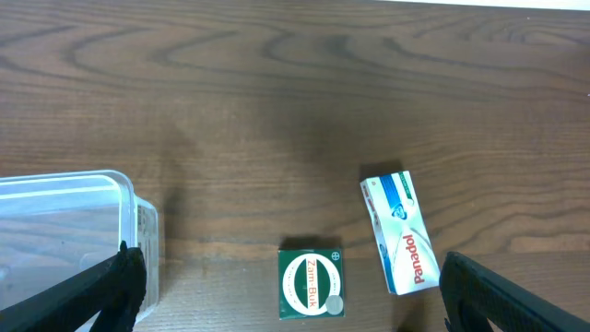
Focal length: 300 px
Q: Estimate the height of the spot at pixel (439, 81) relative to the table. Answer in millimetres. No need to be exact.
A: 0
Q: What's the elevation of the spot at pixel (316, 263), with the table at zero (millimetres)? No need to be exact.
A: 27
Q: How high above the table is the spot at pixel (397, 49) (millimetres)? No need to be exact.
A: 0
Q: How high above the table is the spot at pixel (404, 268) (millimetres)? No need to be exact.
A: 31
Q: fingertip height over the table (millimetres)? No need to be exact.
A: 230
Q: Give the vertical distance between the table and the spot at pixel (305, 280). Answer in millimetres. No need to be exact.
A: 27
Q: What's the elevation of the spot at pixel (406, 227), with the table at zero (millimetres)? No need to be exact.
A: 32
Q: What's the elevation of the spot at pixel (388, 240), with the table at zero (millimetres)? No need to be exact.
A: 31
